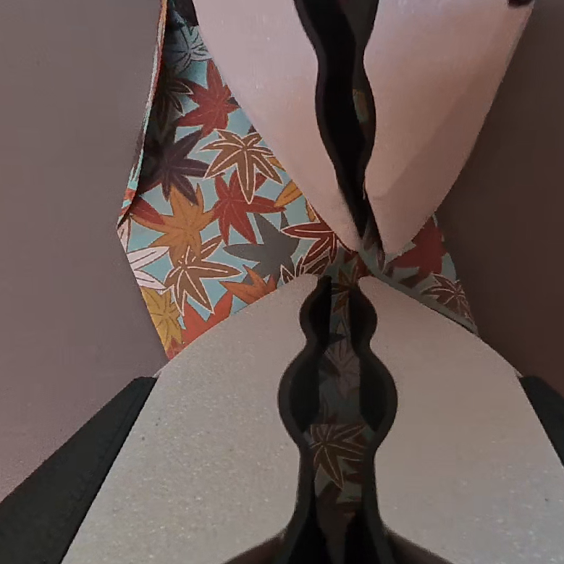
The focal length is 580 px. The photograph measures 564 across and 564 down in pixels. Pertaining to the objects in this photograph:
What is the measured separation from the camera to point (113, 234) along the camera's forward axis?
0.146m

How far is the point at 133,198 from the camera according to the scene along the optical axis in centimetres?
14.7

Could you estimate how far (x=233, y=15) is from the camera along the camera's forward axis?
112mm

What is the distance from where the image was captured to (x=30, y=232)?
145mm

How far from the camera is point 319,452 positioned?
0.459 ft

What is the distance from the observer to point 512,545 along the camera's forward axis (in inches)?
2.50
